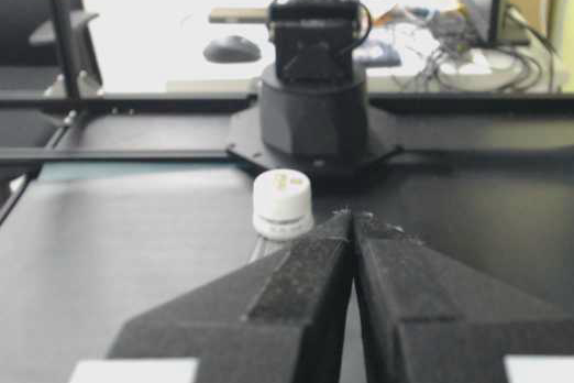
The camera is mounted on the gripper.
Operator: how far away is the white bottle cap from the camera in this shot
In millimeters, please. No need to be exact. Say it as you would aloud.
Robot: three hundred sixty-five millimetres
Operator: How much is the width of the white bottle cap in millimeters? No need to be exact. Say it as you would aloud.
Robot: thirty millimetres
